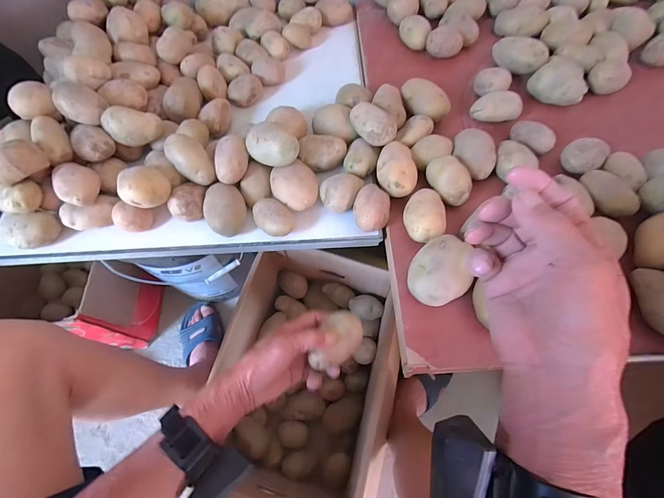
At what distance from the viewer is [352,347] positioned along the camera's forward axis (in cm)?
42.2

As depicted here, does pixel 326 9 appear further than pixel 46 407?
Yes

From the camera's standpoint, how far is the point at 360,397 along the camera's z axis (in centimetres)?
68.8

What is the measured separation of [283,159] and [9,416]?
399 millimetres

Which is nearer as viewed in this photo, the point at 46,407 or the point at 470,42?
the point at 46,407

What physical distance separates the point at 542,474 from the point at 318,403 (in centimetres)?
56.8

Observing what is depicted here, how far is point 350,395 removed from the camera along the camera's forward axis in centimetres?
69.5

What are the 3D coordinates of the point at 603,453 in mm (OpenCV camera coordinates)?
(148, 112, 180)

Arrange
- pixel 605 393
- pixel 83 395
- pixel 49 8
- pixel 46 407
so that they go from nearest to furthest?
pixel 605 393 → pixel 46 407 → pixel 83 395 → pixel 49 8

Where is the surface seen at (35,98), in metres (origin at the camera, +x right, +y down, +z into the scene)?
(-0.420, -0.213, 0.466)

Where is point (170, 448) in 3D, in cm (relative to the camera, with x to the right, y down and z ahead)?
(-15.9, 19.6, 32.4)

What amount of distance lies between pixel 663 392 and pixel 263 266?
2.267ft

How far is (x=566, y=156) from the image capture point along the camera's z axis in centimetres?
48.9

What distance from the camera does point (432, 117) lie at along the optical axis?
51.4 cm

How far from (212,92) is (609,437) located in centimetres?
65.4

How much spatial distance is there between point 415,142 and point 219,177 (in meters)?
0.293

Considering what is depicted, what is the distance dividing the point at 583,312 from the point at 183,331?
797 mm

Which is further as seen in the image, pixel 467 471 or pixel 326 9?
pixel 326 9

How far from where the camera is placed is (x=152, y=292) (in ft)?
2.599

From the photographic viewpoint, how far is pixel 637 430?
510 mm

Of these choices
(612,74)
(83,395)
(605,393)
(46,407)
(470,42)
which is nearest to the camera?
(605,393)

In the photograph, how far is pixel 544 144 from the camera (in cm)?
49.9

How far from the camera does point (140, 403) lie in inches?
19.50
